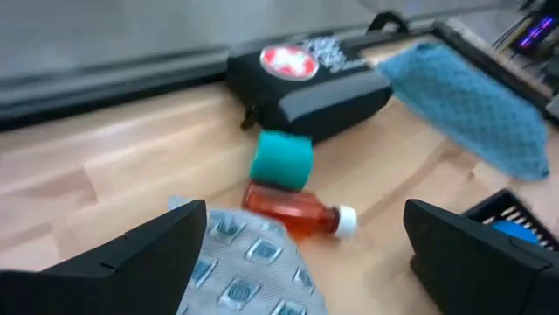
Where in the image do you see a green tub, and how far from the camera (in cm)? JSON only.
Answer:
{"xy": [281, 157], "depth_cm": 25.7}

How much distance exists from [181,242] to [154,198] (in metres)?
0.183

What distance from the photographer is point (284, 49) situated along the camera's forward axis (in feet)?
1.088

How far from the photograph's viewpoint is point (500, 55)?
0.673 meters

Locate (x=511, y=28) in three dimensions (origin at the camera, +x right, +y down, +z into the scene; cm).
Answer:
(83.3, -47.7, 101.7)

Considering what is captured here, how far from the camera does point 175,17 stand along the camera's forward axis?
1911mm

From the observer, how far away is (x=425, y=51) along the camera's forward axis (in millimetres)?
426

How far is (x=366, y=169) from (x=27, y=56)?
5.819 feet

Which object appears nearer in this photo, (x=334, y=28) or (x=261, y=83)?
(x=261, y=83)

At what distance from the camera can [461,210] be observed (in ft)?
1.139

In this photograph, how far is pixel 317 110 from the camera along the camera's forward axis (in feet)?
0.942

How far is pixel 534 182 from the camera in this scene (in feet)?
1.398

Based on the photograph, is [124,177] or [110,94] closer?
[124,177]

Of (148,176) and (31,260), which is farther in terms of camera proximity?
(148,176)

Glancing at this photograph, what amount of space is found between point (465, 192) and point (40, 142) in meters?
0.477

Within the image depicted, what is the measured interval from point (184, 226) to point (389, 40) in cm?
59.0

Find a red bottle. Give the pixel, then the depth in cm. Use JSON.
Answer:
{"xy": [293, 210], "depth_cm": 24.6}

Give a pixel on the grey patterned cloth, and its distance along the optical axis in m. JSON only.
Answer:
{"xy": [244, 271], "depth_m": 0.168}

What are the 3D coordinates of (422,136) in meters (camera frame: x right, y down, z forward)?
(0.206, -0.034, 0.414)

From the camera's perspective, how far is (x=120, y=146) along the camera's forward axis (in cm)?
26.8
